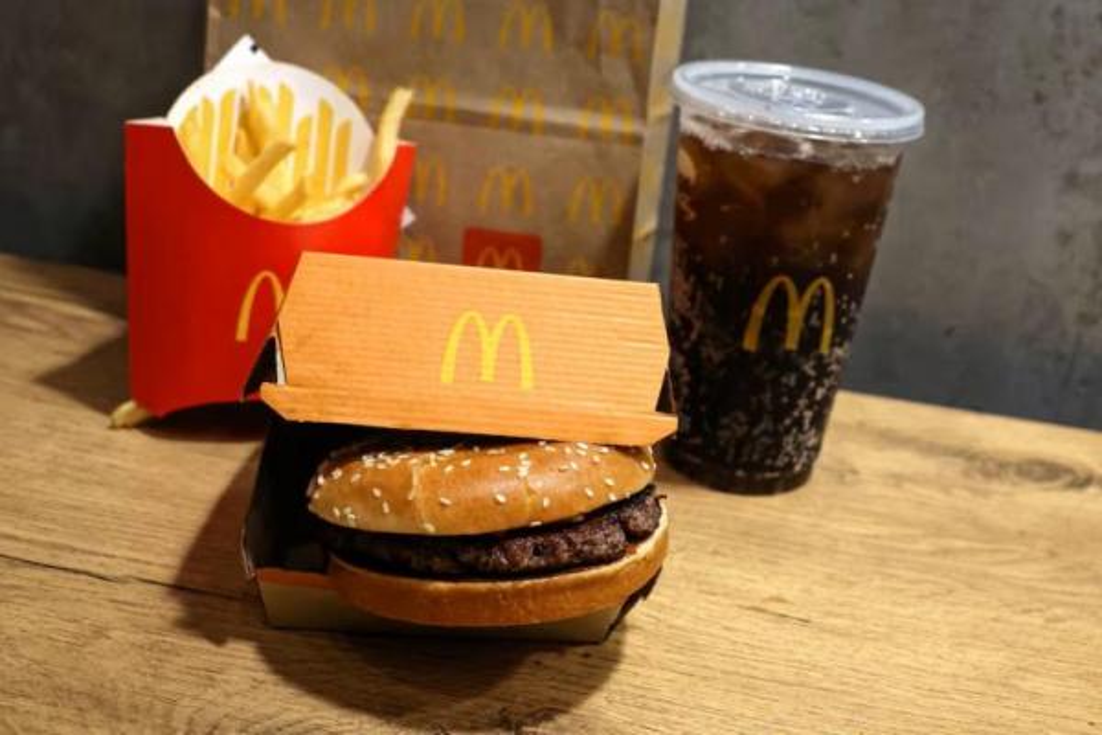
To pick up the red fries carton, how wide is it across? [inches] No need to be exact.
Answer: 4 inches.
which is bigger between the hamburger and the soda cup
Answer: The soda cup.
What is the longest dimension of the top bun with sesame seeds at column 474, row 484? [inches] No need to be exact.
Answer: 4 inches.
